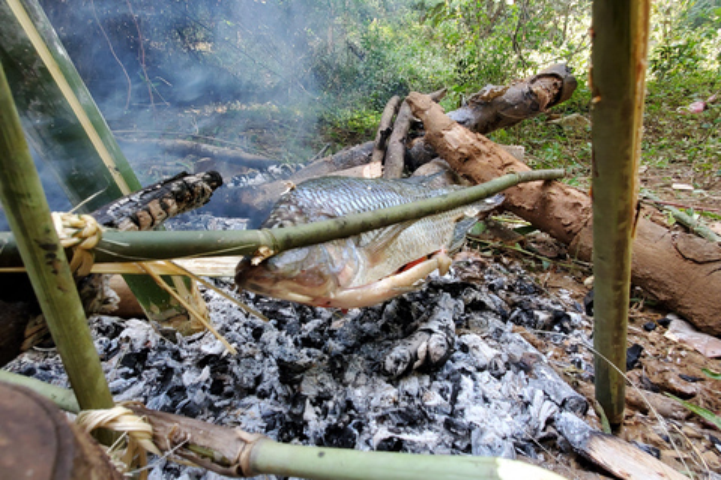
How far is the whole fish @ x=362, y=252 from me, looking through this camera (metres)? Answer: 0.410 m.
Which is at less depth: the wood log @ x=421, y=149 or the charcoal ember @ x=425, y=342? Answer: The charcoal ember.
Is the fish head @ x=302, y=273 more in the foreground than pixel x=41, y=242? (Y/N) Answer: N.
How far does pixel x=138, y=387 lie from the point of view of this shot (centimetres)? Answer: 43.2 cm.
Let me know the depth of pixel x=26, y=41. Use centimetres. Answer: 38.0 cm.
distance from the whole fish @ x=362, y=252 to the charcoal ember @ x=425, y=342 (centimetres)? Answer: 12.9 cm.
